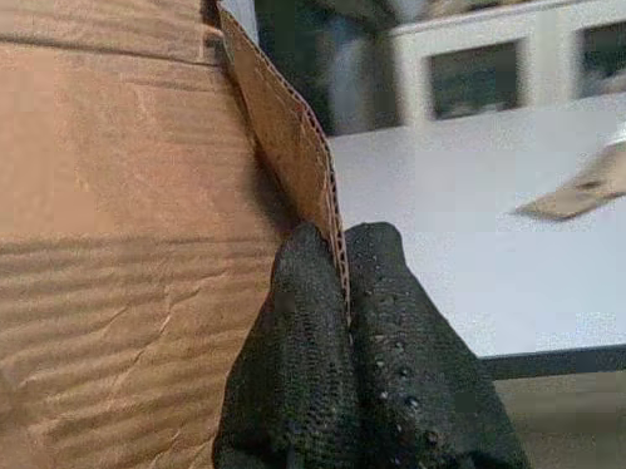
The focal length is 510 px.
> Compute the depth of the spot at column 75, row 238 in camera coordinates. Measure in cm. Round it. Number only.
11
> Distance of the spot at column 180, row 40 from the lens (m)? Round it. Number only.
0.16
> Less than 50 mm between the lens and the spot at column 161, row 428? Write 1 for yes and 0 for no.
0
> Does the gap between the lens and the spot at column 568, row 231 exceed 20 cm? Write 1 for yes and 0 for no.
1
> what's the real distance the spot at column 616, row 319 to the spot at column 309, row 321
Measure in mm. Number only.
294
